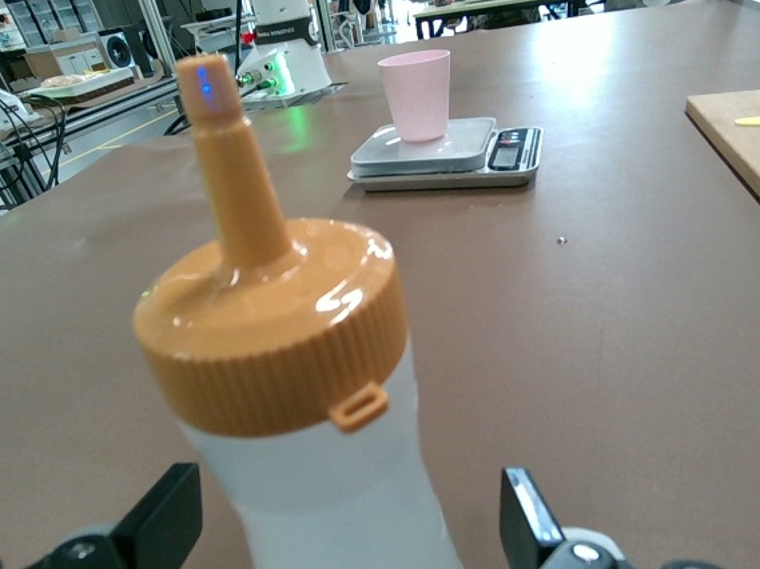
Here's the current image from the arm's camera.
**Question:** Which one's closer to the fingers, the bottle located at column 274, row 337 or the scale located at column 476, row 154?
**Answer:** Closest is the bottle.

